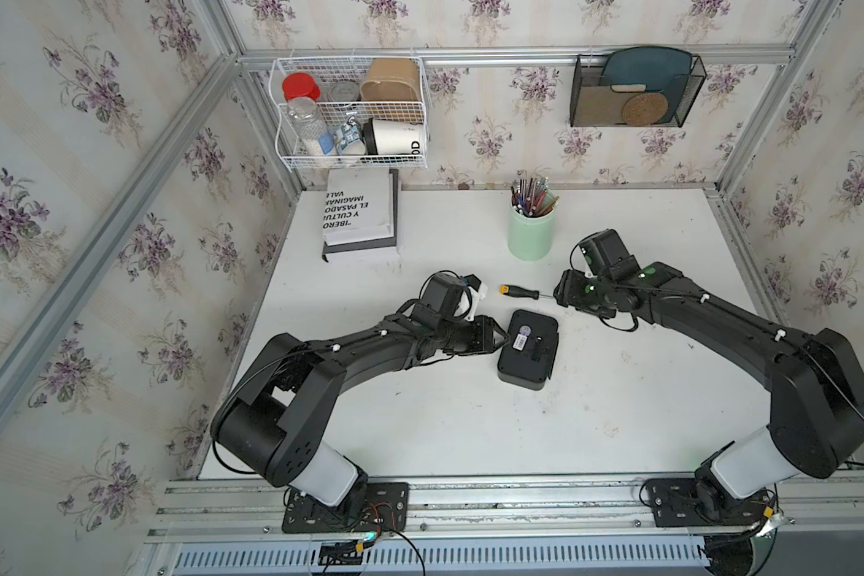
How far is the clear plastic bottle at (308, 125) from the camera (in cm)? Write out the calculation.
Actual size ≈ 11.7 cm
Opposite edges: (302, 96), (314, 154)
Size in the image = √((314 − 302)² + (154 − 96)²) = 59 px
Focal length ≈ 450 px
Distance = focal length × actual size ÷ size in the image = 450 × 11.7 ÷ 59 = 89.2 cm
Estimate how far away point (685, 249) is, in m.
1.096
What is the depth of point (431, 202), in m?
1.239
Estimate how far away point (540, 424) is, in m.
0.839
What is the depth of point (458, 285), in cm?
74.2
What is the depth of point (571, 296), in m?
0.785
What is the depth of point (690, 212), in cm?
118.3
